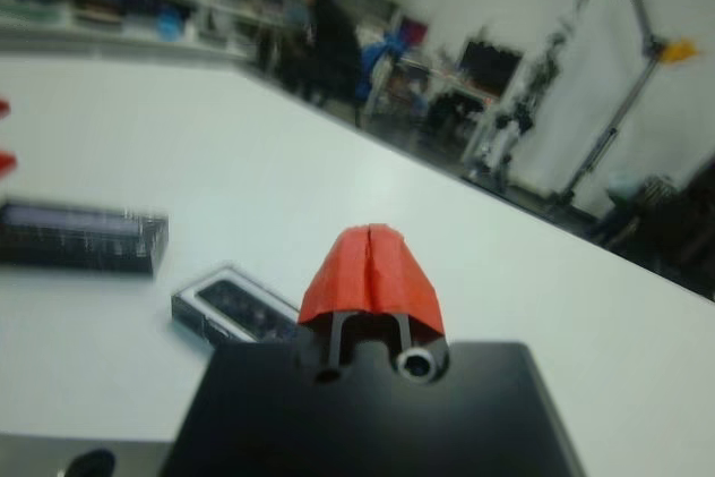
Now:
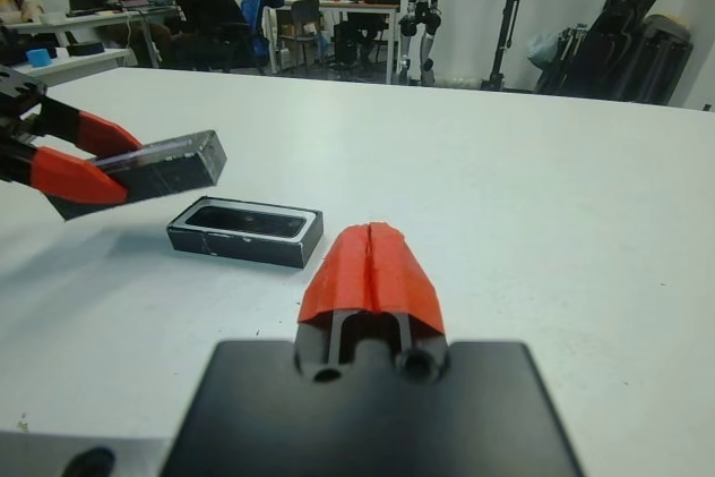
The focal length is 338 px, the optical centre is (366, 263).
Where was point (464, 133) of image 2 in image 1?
[519, 275]
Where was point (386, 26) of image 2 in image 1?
[481, 110]
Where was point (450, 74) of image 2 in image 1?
[525, 173]
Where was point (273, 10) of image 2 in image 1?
[387, 62]
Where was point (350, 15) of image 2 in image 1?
[452, 90]
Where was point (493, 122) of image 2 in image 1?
[553, 274]
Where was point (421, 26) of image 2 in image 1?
[513, 124]
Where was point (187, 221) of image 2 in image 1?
[197, 294]
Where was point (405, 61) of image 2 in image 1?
[486, 148]
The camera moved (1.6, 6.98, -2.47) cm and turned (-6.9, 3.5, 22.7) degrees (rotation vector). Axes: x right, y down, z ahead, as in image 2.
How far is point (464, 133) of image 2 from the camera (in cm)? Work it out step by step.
Match in image 1: (519, 275)
Lens distortion: small
Without the rotation = (519, 275) rotated by (6.9, -3.5, -22.7) degrees = (482, 180)
Disparity in y = 180 − 133 = 47 px
Pixels from centre = 180 − 263 = -83 px
Depth = (focal length × move down − pixels from centre × move ahead) ÷ disparity = (338 × 6.98 − (-83) × (-2.47)) ÷ 47 = (2359.24 − 205.01) ÷ 47 = 2154.23 ÷ 47 = 45.8 cm
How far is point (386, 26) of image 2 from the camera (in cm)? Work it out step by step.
Match in image 1: (481, 110)
Lens distortion: small
Without the rotation = (481, 110) rotated by (6.9, -3.5, -22.7) degrees = (387, 30)
Disparity in y = 30 − 26 = 4 px, too small to triangulate
Depth by eye ≈ 335.9 cm
